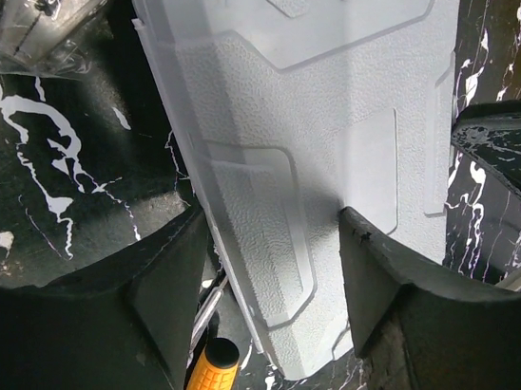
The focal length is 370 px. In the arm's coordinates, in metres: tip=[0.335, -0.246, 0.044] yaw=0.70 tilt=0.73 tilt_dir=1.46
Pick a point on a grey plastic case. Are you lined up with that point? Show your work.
Grey plastic case: at (299, 50)
Where the gripper would land if it went straight down: (271, 215)
Error right in the picture ≈ -0.002 m
Error up in the picture ≈ 0.064 m
Picture right, in the arm's axes = (cos(yaw), sin(yaw)) = (cos(0.70), sin(0.70)) = (0.765, 0.644)
Picture up, in the arm's axes = (-sin(yaw), cos(yaw)) = (-0.644, 0.765)
Move = error right × picture right + error up × picture up = -0.002 × (0.765, 0.644) + 0.064 × (-0.644, 0.765) = (-0.043, 0.048) m
New position = tip + move = (0.335, -0.246) + (-0.043, 0.048) = (0.292, -0.198) m
Distance to move = √((-0.043)² + 0.048²) = 0.064 m
Lined up (within 0.02 m)? 0.064 ≥ 0.02, so no
